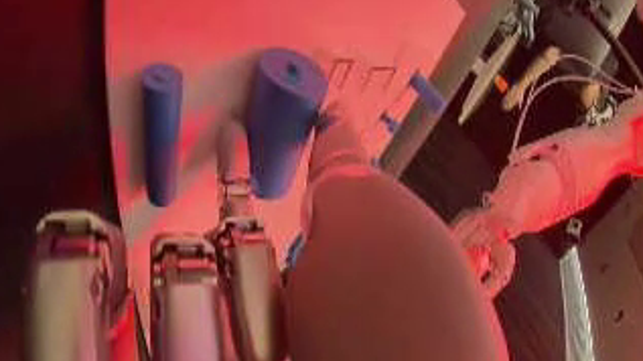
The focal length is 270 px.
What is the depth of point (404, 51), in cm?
22.4
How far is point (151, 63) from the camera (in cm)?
8.7
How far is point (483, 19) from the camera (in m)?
0.378
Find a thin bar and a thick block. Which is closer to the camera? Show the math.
Thin bar: pixel (161, 124), depth ~ 8.7 cm
Thick block: pixel (282, 118), depth ~ 11.9 cm
Compare the depths: 8.7 < 11.9
Closer: thin bar
